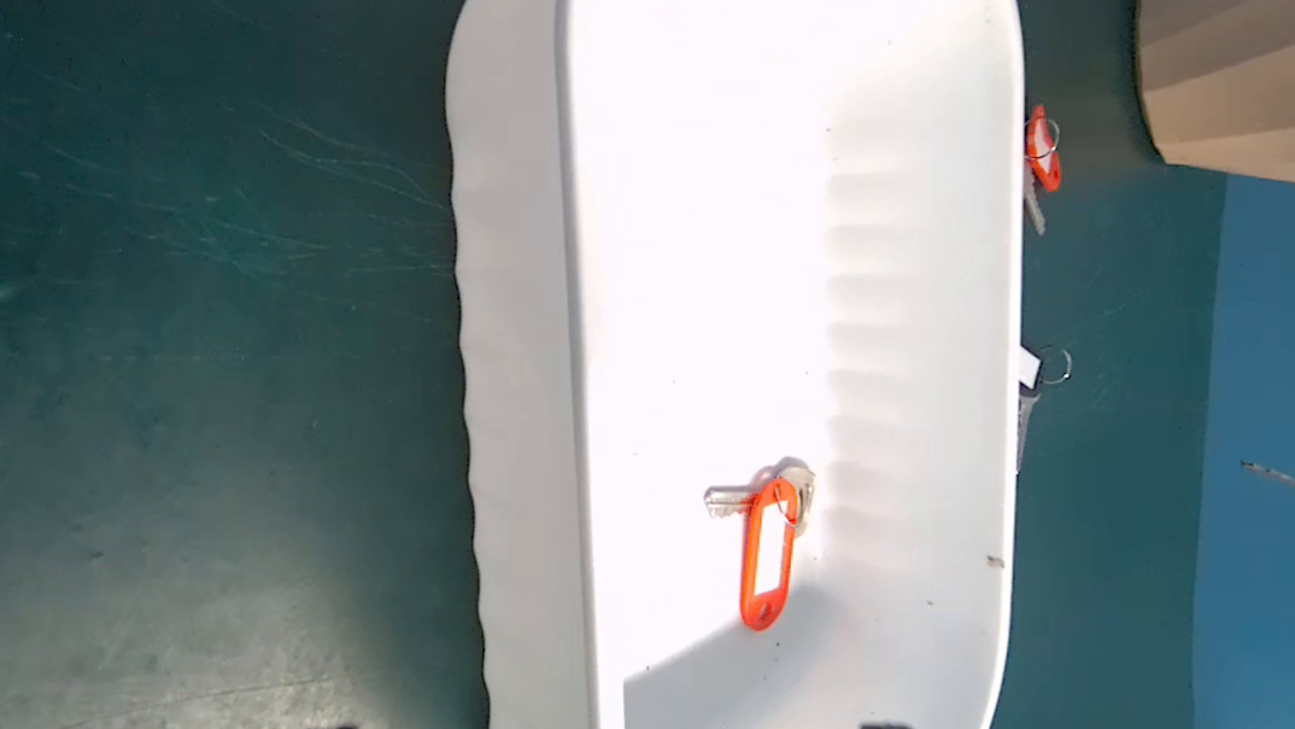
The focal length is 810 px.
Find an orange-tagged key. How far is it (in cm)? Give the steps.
Pixel: (773, 509)
Edges: (756, 630), (777, 478)
Size in pixels = sqrt((777 - 756)^2 + (630 - 478)^2) = 153 px
True size: about 4.8 cm
Distance from the camera = focal length * true size / size in pixels = 810 * 4.8 / 153 = 25.4 cm
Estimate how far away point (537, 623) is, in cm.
16.8
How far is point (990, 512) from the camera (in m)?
0.242
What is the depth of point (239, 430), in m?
0.163
